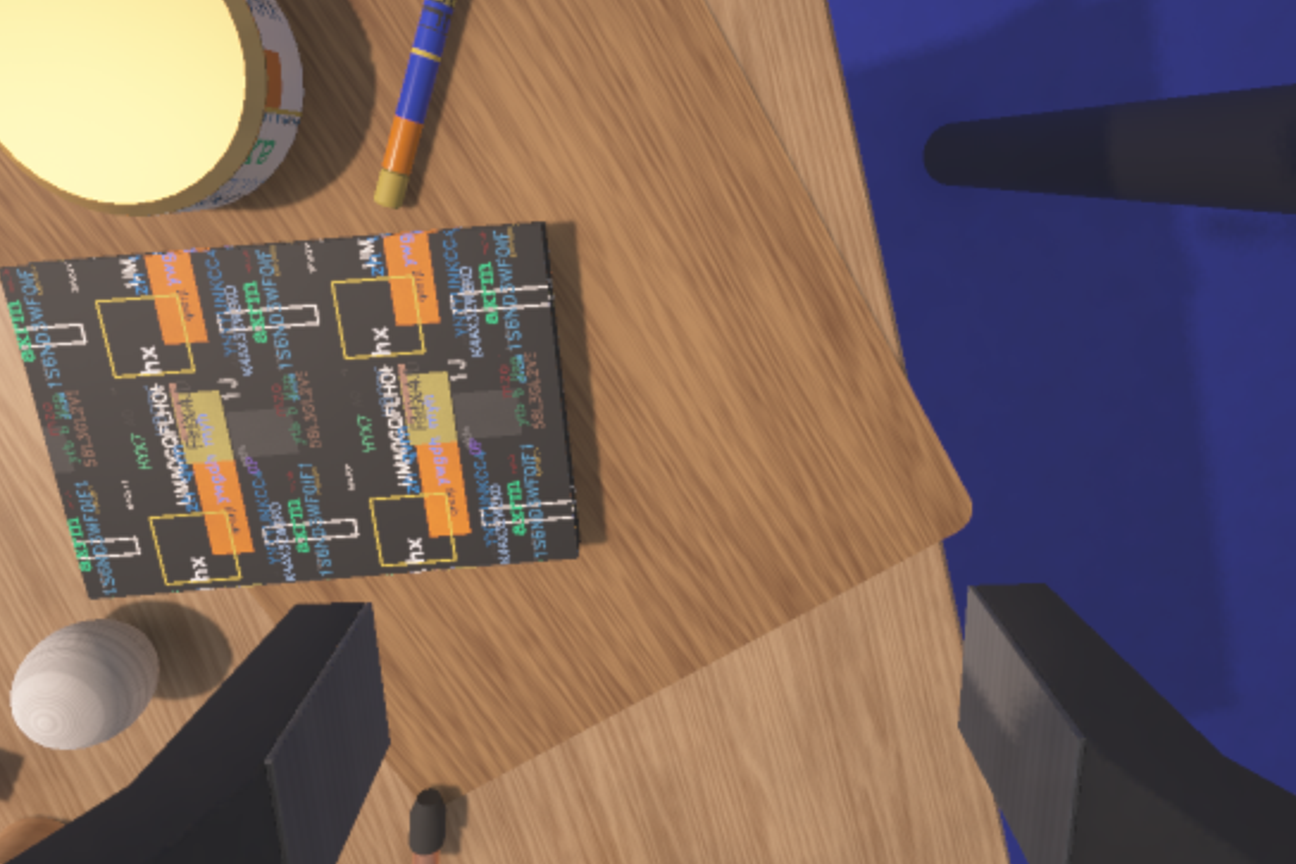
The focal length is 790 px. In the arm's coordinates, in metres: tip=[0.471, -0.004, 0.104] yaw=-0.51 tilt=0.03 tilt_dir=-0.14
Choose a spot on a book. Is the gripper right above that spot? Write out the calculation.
Book: pixel (301, 408)
Going straight down, the gripper lands at: (648, 330)
Error right in the picture ≈ -0.118 m
Error up in the picture ≈ -0.019 m
Picture right, in the arm's axes = (cos(yaw), sin(yaw)) = (cos(-0.51), sin(-0.51)) = (0.873, -0.488)
Picture up, in the arm's axes = (-sin(yaw), cos(yaw)) = (0.488, 0.873)
Move = error right × picture right + error up × picture up = -0.118 × (0.873, -0.488) + (-0.019) × (0.488, 0.873) = (-0.112, 0.041) m
Target = tip + move = (0.471, -0.004) + (-0.112, 0.041) = (0.359, 0.037) m
Length of the move = √((-0.112)² + 0.041²) = 0.119 m
Lined up (within 0.02 m)? 0.119 ≥ 0.02, so no
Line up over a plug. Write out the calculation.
Plug: pixel (427, 831)
Going straight down, the gripper lands at: (648, 330)
Error right in the picture ≈ -0.094 m
Error up in the picture ≈ -0.193 m
Picture right, in the arm's axes = (cos(yaw), sin(yaw)) = (cos(-0.51), sin(-0.51)) = (0.873, -0.488)
Picture up, in the arm's axes = (-sin(yaw), cos(yaw)) = (0.488, 0.873)
Move = error right × picture right + error up × picture up = -0.094 × (0.873, -0.488) + (-0.193) × (0.488, 0.873) = (-0.176, -0.123) m
Target = tip + move = (0.471, -0.004) + (-0.176, -0.123) = (0.295, -0.127) m
Length of the move = √((-0.176)² + (-0.123)²) = 0.215 m
Already lined up (within 0.02 m)? 0.215 ≥ 0.02, so no
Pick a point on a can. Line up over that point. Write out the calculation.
Can: pixel (127, 60)
Going straight down, the gripper lands at: (648, 330)
Error right in the picture ≈ -0.142 m
Error up in the picture ≈ 0.090 m
Picture right, in the arm's axes = (cos(yaw), sin(yaw)) = (cos(-0.51), sin(-0.51)) = (0.873, -0.488)
Picture up, in the arm's axes = (-sin(yaw), cos(yaw)) = (0.488, 0.873)
Move = error right × picture right + error up × picture up = -0.142 × (0.873, -0.488) + 0.090 × (0.488, 0.873) = (-0.080, 0.148) m
Target = tip + move = (0.471, -0.004) + (-0.080, 0.148) = (0.391, 0.144) m
Length of the move = √((-0.080)² + 0.148²) = 0.168 m
Already lined up (within 0.02 m)? 0.168 ≥ 0.02, so no
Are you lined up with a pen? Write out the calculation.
Pen: pixel (434, 24)
Going straight down, the gripper lands at: (648, 330)
Error right in the picture ≈ -0.062 m
Error up in the picture ≈ 0.101 m
Picture right, in the arm's axes = (cos(yaw), sin(yaw)) = (cos(-0.51), sin(-0.51)) = (0.873, -0.488)
Picture up, in the arm's axes = (-sin(yaw), cos(yaw)) = (0.488, 0.873)
Move = error right × picture right + error up × picture up = -0.062 × (0.873, -0.488) + 0.101 × (0.488, 0.873) = (-0.005, 0.118) m
Target = tip + move = (0.471, -0.004) + (-0.005, 0.118) = (0.466, 0.114) m
Length of the move = √((-0.005)² + 0.118²) = 0.118 m
Lined up (within 0.02 m)? 0.118 ≥ 0.02, so no
